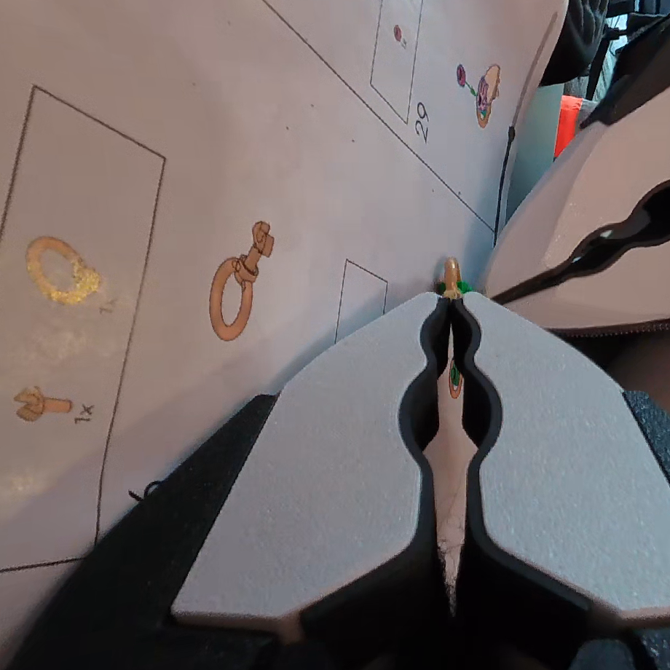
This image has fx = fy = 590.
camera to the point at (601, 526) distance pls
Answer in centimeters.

6.8

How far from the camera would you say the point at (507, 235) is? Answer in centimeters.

15.8

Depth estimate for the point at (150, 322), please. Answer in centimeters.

9.0

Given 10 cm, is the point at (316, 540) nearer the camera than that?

yep

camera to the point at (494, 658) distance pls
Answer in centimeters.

15.4

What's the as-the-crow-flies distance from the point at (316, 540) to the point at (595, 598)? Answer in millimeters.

34

